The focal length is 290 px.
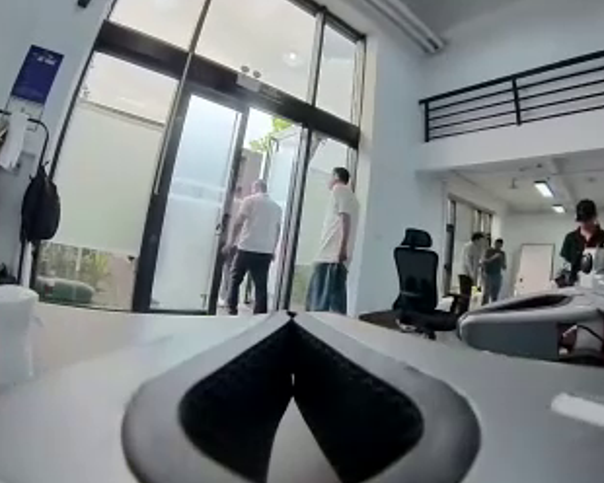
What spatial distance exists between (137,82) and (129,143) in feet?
1.914

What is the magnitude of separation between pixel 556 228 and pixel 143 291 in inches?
302.29

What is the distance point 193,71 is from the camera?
2.439 m

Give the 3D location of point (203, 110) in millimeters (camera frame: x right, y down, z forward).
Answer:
(-996, -1289, 2638)

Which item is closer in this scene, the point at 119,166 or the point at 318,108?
the point at 119,166

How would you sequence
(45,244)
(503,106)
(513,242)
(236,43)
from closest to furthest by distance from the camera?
(45,244) → (236,43) → (503,106) → (513,242)

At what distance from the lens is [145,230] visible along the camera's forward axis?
2.438 metres

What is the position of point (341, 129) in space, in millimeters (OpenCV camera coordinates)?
(547, -1482, 3702)

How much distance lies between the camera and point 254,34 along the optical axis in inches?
110.92

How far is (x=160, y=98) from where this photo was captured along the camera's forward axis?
92.99 inches

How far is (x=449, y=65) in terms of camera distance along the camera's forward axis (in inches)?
159.28

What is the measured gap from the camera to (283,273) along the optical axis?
3.381m

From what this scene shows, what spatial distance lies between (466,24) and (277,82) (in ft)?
11.872

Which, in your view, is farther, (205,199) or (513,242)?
(513,242)

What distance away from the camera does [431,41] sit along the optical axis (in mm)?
4090

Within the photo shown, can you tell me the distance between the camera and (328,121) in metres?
3.529

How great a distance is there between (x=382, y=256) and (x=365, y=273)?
0.412m

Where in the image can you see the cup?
(10, 332)
